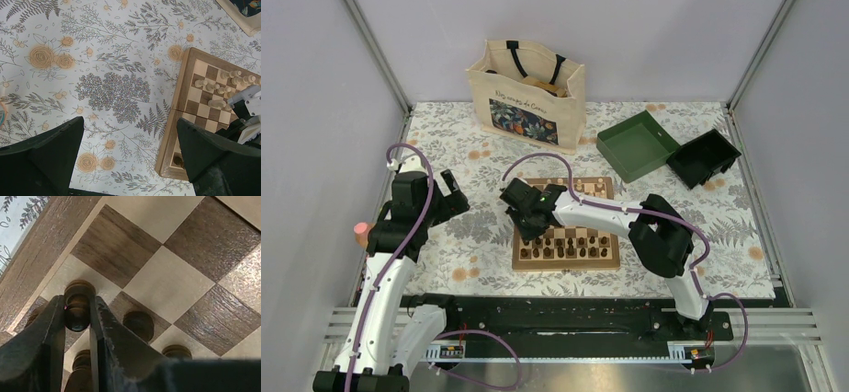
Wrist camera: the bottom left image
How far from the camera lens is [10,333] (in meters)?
0.180

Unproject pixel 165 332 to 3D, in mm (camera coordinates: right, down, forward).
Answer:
(17, 19, 172)

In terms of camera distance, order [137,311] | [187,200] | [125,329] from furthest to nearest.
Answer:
1. [137,311]
2. [187,200]
3. [125,329]

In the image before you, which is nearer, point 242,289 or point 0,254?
point 242,289

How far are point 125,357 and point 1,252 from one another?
0.131 metres

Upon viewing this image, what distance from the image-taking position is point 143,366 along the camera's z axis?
0.076 metres

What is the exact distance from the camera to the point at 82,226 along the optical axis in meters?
0.146

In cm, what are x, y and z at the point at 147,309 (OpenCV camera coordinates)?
(0.8, 0.7, 16.6)

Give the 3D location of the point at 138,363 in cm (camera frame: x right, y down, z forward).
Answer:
(0.1, 1.6, 7.7)

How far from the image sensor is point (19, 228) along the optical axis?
175 mm

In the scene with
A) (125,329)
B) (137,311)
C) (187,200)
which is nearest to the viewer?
(125,329)

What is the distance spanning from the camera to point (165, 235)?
14.6 centimetres

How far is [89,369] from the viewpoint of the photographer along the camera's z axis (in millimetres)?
170

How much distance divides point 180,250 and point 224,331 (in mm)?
48

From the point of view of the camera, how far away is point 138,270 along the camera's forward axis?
15.5cm

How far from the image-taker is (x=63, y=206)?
0.463 ft

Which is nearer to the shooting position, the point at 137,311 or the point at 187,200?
the point at 187,200

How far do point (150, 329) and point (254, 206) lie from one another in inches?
2.84

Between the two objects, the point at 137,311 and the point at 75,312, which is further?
the point at 137,311

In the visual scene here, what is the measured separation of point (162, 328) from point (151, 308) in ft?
0.041

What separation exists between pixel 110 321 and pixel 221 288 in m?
0.068

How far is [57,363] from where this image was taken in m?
0.099
